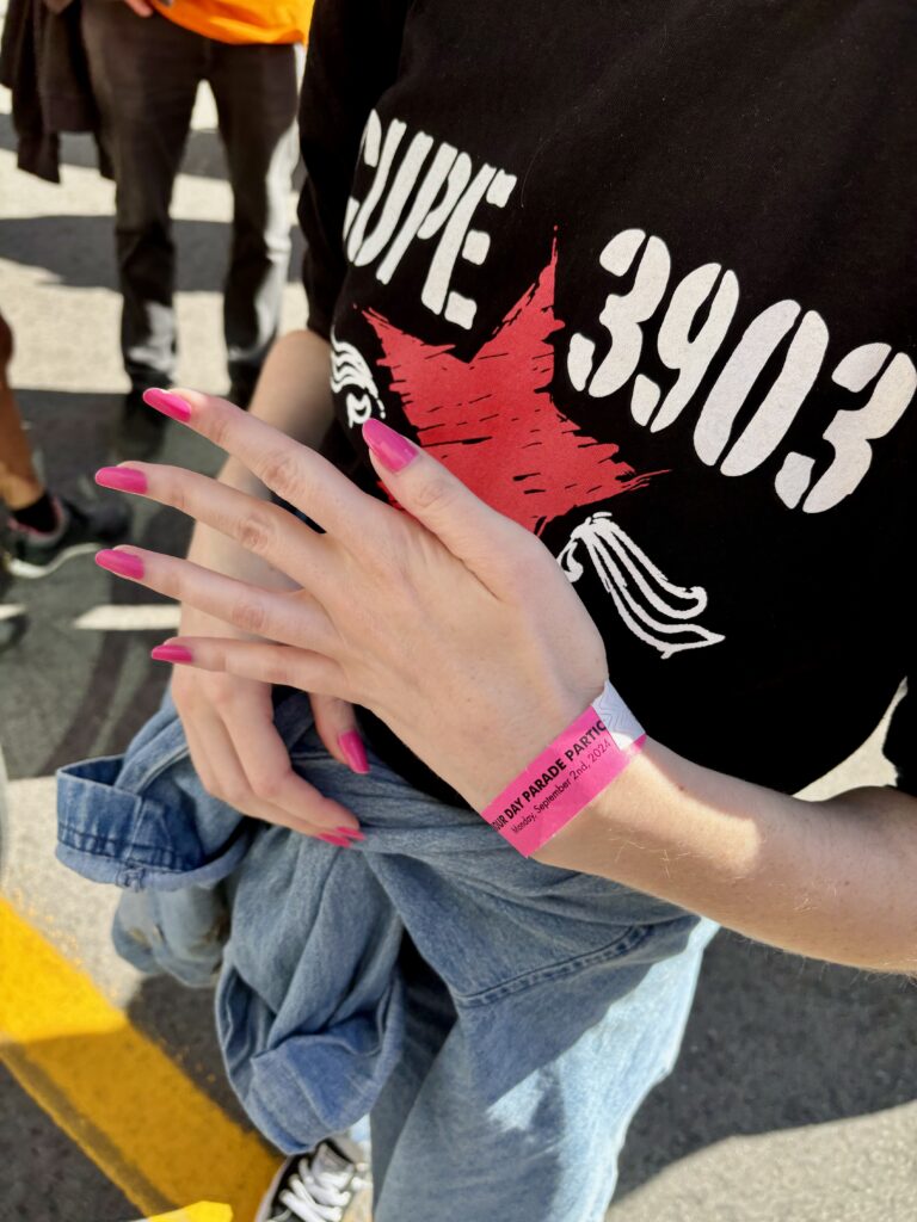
the pink paper wristband width (mm) ... 24
